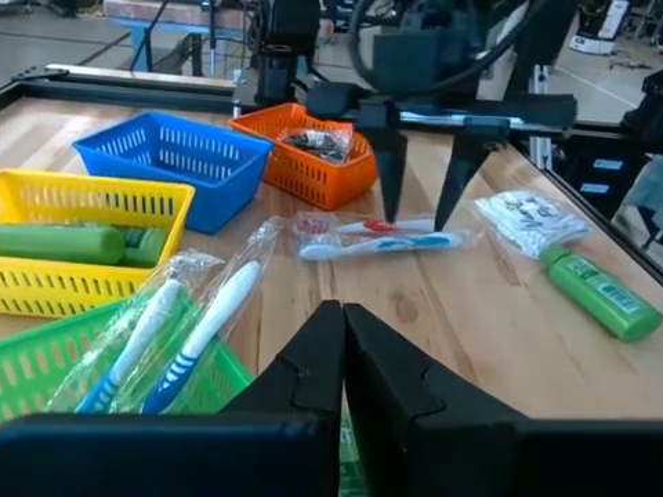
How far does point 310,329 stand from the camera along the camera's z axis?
0.086 meters

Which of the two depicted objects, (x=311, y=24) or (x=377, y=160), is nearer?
(x=377, y=160)

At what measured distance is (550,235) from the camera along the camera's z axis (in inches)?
16.75

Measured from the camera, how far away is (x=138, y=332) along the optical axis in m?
0.203

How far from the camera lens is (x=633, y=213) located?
89.61 inches

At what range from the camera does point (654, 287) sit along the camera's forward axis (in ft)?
1.338

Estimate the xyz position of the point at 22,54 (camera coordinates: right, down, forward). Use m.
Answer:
(-2.099, -1.321, 2.882)

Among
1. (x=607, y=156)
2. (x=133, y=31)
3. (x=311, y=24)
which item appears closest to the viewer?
(x=311, y=24)

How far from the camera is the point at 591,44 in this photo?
4416 mm

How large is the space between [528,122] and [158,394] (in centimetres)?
25.7

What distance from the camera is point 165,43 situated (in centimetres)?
172.5

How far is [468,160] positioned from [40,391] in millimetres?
293

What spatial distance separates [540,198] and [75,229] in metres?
0.424

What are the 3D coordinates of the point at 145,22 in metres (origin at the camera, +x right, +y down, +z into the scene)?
(-0.603, -0.733, 1.408)

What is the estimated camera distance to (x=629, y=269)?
1.398 ft

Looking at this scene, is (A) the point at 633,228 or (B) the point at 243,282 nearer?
(B) the point at 243,282

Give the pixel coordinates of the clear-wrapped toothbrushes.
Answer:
(387, 240)

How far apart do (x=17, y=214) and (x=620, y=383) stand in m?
0.445
